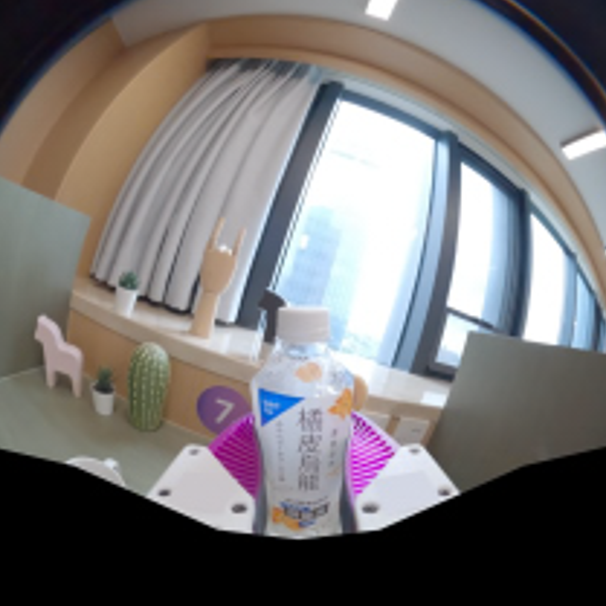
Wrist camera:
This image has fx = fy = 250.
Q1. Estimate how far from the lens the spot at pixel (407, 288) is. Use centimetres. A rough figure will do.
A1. 118

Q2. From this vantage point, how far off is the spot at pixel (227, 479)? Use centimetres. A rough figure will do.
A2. 7

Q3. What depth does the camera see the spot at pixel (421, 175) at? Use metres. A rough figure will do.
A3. 1.19

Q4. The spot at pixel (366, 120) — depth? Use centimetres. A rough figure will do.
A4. 114

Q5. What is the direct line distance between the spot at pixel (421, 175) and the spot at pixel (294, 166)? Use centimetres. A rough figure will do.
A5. 75

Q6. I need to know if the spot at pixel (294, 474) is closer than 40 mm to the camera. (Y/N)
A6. N

